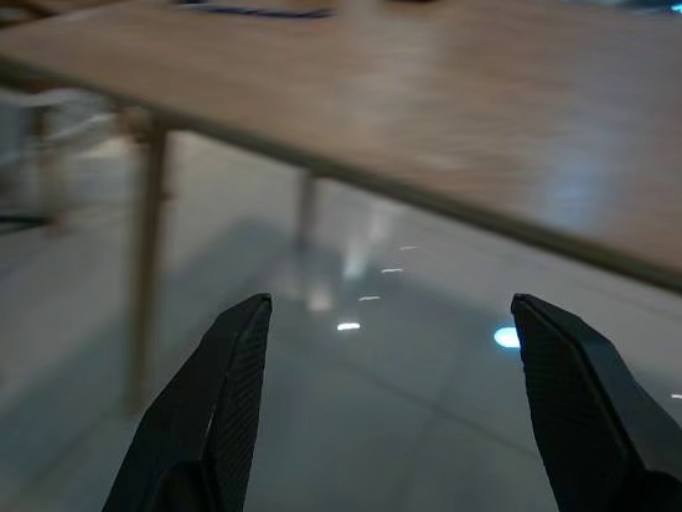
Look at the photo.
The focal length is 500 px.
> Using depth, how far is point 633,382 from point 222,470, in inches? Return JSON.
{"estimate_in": 2.5}
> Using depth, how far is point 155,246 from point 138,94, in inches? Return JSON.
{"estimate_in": 13.0}
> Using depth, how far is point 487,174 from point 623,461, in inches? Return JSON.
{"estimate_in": 11.5}
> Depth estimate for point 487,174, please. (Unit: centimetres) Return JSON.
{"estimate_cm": 34.0}
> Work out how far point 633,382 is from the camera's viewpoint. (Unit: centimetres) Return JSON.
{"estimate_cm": 7.9}
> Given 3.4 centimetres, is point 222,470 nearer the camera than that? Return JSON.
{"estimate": false}
